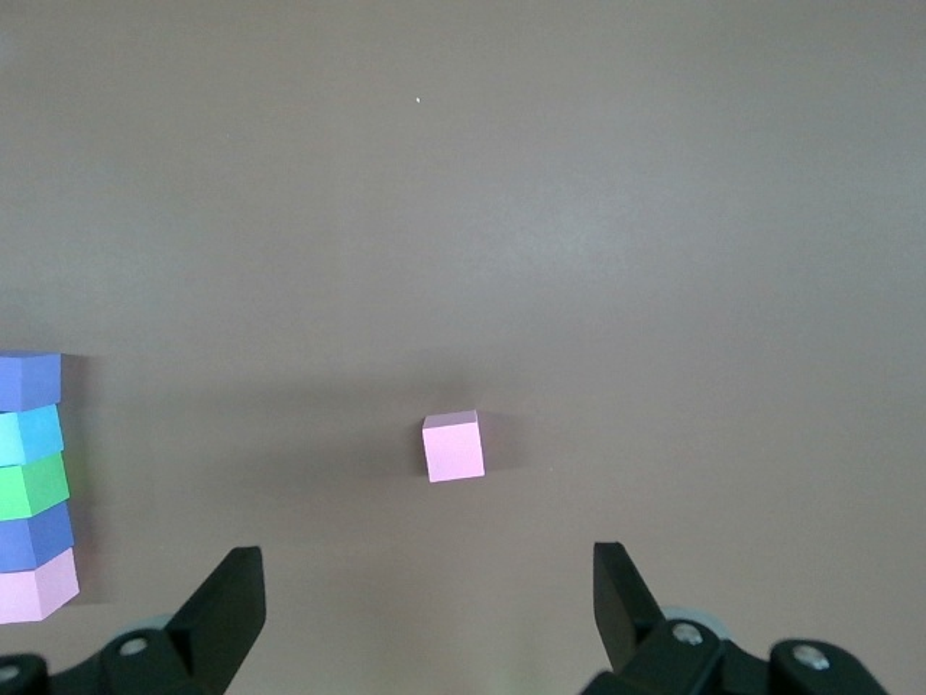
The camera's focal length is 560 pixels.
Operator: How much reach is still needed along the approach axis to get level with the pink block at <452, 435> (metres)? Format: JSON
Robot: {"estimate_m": 0.434}
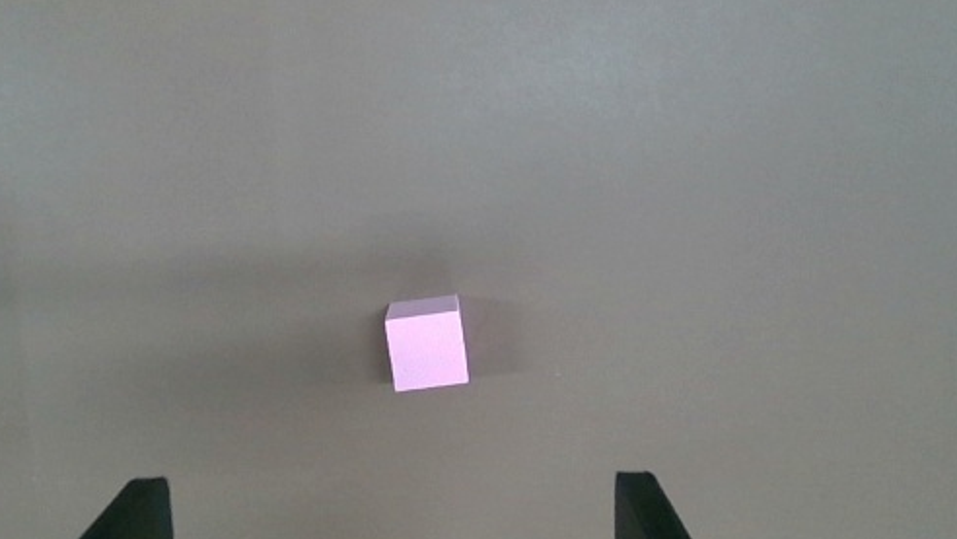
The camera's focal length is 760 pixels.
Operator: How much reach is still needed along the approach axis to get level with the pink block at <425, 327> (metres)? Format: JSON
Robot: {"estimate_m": 0.434}
